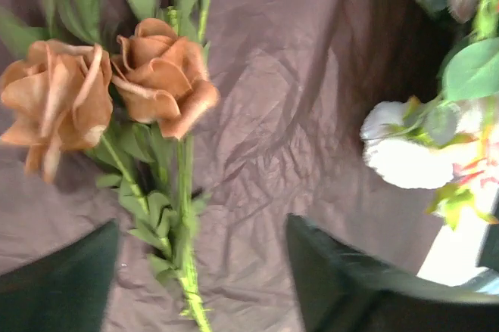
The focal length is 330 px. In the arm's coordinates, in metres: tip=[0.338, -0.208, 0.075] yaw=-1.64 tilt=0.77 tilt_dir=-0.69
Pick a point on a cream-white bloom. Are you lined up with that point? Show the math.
Cream-white bloom: pixel (410, 166)
Spot straight below the gripper: (167, 196)
Error right in the image ≈ 0.181 m
Error up in the image ≈ 0.006 m
Image right, in the arm's axes = (cos(yaw), sin(yaw)) = (cos(-1.64), sin(-1.64)) = (-0.069, -0.998)
Image up, in the arm's axes = (-sin(yaw), cos(yaw)) = (0.998, -0.069)
Move = error right × image right + error up × image up = 0.181 × (-0.069, -0.998) + 0.006 × (0.998, -0.069) = (-0.007, -0.181) m
Goal = tip + move = (0.338, -0.208) + (-0.007, -0.181) = (0.331, -0.389) m
Length of the move = √((-0.007)² + (-0.181)²) = 0.181 m
Lined up (within 0.02 m)? 0.181 ≥ 0.02, so no
